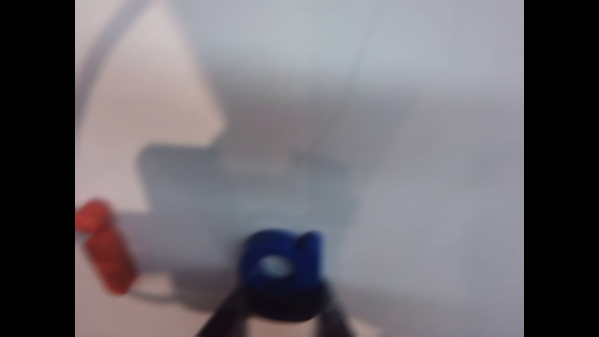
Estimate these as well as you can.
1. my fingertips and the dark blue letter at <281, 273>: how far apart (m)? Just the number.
0.004
